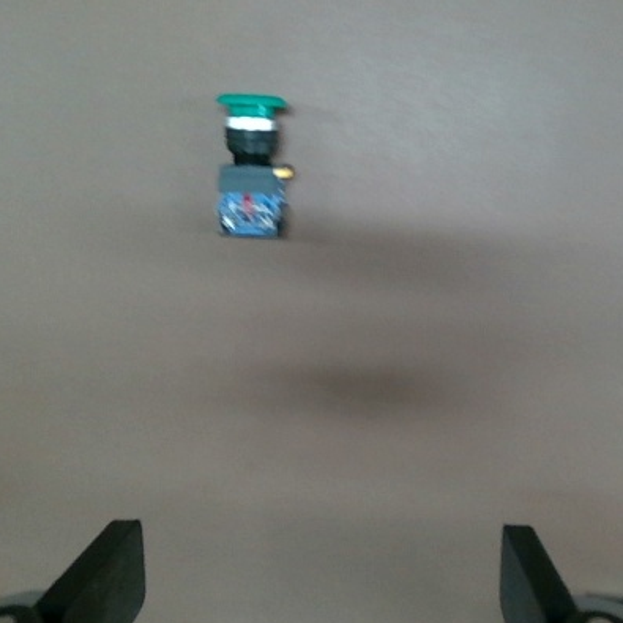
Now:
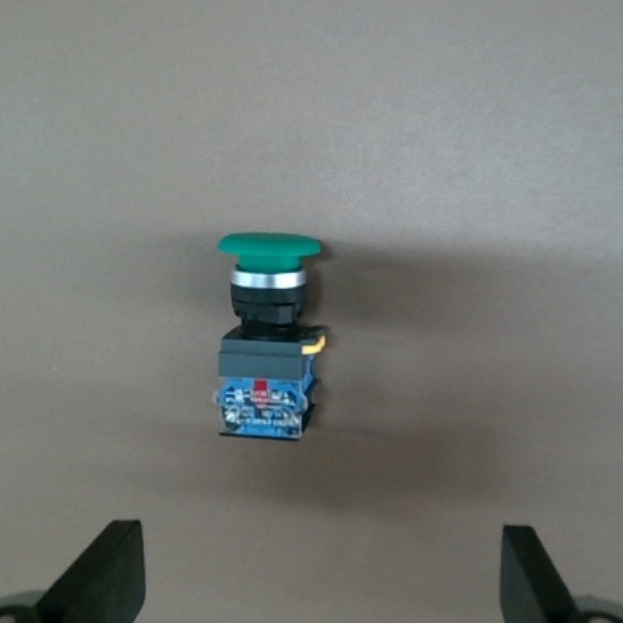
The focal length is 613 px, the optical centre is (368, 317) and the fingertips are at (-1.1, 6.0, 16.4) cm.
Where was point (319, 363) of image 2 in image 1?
[286, 192]
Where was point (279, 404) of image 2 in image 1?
[260, 212]
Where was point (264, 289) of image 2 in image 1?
[248, 130]
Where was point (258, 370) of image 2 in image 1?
[245, 188]
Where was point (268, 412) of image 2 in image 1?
[253, 217]
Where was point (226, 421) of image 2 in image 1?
[222, 224]
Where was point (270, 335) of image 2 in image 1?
[253, 163]
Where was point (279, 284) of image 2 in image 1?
[259, 127]
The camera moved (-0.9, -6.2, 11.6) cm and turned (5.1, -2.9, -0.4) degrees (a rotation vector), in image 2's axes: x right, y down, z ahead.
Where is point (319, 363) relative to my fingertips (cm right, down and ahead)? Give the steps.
In image 1: (286, 192)
Lens distortion: small
Without the rotation = (286, 192) rotated by (-5.1, 2.9, 0.4) degrees = (319, 248)
Disparity in y = 248 - 363 = -115 px
Pixels from centre = 248 - 317 = -69 px
Depth = (focal length × move down - pixels from centre × move ahead) / disparity = (613 × (-6.2) - (-69) × 11.6) / (-115) = (-3800.6 - (-800.4)) / (-115) = -3000.2 / (-115) = 26.1 cm
Right of the camera = (x - centre x) × depth / focal length = (319 - 368) × 26.1 / 613 = -2.1 cm
Down from the camera = (y - centre y) × depth / focal length = (363 - 317) × 26.1 / 613 = 2.0 cm
From the fingertips = (right, down, depth) - fingertips = (-2.1, 2.0, 26.1) - (-1.1, 6.0, 16.4) = (-1.0, -4.0, 9.7) cm
Is that point where the fingertips would close? no
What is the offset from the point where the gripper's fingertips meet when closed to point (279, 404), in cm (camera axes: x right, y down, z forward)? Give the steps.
In image 1: (260, 212)
Lens distortion: small
Without the rotation = (260, 212) rotated by (-5.1, 2.9, 0.4) degrees = (293, 267)
Disparity in y = 267 - 404 = -137 px
Pixels from centre = 267 - 317 = -50 px
Depth = (focal length × move down - pixels from centre × move ahead) / disparity = (613 × (-6.2) - (-50) × 11.6) / (-137) = (-3800.6 - (-580)) / (-137) = -3220.6 / (-137) = 23.5 cm
Right of the camera = (x - centre x) × depth / focal length = (279 - 368) × 23.5 / 613 = -3.4 cm
Down from the camera = (y - centre y) × depth / focal length = (404 - 317) × 23.5 / 613 = 3.3 cm
From the fingertips = (right, down, depth) - fingertips = (-3.4, 3.3, 23.5) - (-1.1, 6.0, 16.4) = (-2.3, -2.7, 7.1) cm
Is that point where the fingertips would close? no
